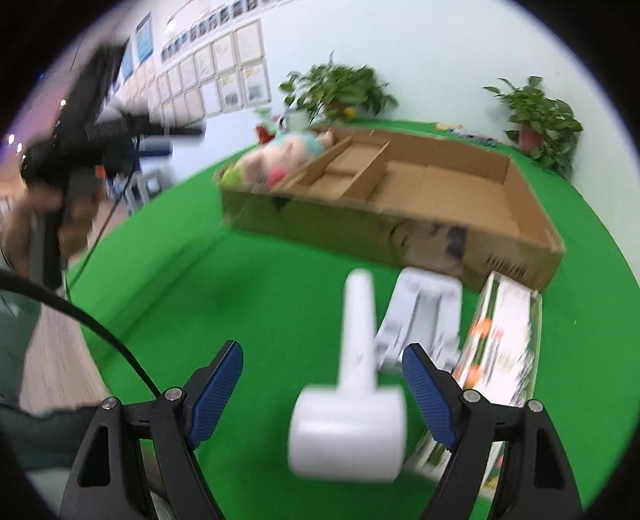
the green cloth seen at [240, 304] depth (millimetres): 219
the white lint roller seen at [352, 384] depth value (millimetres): 123
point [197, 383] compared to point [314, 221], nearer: point [197, 383]
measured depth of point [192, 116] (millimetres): 1450
